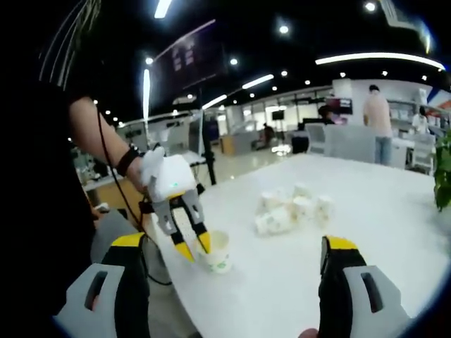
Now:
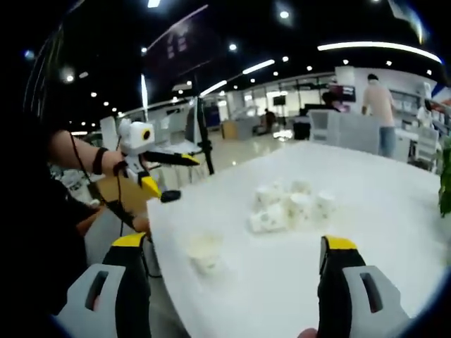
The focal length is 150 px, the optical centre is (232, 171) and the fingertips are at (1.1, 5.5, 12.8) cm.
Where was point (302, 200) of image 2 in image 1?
[304, 203]
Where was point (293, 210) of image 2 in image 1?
[296, 212]
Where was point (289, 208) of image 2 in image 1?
[293, 211]
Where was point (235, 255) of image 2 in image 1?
[242, 255]
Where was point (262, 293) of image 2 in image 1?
[270, 289]
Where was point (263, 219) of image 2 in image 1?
[268, 222]
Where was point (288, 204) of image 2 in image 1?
[291, 208]
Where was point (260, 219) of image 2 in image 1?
[266, 222]
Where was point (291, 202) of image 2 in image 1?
[294, 205]
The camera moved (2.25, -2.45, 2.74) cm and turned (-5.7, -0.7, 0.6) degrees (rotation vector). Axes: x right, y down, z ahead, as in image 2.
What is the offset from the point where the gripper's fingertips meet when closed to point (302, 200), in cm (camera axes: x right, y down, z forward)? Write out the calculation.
Match in image 1: (304, 203)
Lens distortion: small
With the camera's turn undone = (304, 203) rotated by (5.7, 0.7, -0.6) degrees = (305, 187)
Shift in y = 187 - 200 = -13 px
Pixels from centre = 187 - 171 = 16 px
Depth = (focal length * move down - pixels from centre * move ahead) / shift = (150 * (-2.45) - 16 * 2.74) / (-13) = (-367.5 - 43.84) / (-13) = -411.34 / (-13) = 31.6 cm
Right of the camera ≈ 16.1 cm
Down from the camera ≈ 6.6 cm
From the fingertips = (right, down, depth) - fingertips = (16.1, 6.6, 31.6) - (1.1, 5.5, 12.8) = (15.0, 1.1, 18.8) cm
Between the fingers? no
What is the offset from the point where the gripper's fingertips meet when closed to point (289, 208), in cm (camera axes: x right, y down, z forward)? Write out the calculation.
Match in image 1: (293, 211)
Lens distortion: small
With the camera's turn undone = (293, 211) rotated by (5.7, 0.7, -0.6) degrees = (294, 195)
Shift in y = 195 - 208 = -13 px
Pixels from centre = 195 - 171 = 24 px
Depth = (focal length * move down - pixels from centre * move ahead) / shift = (150 * (-2.45) - 24 * 2.74) / (-13) = (-367.5 - 65.76) / (-13) = -433.26 / (-13) = 33.3 cm
Right of the camera ≈ 13.7 cm
Down from the camera ≈ 8.9 cm
From the fingertips = (right, down, depth) - fingertips = (13.7, 8.9, 33.3) - (1.1, 5.5, 12.8) = (12.6, 3.4, 20.5) cm
Between the fingers? no
